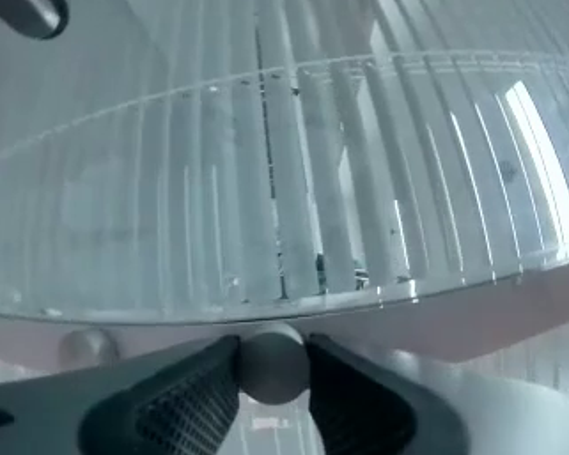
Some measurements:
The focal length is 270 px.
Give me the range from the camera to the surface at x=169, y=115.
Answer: Approximately 6.8 in.
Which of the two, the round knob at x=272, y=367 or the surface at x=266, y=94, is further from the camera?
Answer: The surface at x=266, y=94.
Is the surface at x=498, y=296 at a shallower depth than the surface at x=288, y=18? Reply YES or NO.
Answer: YES.
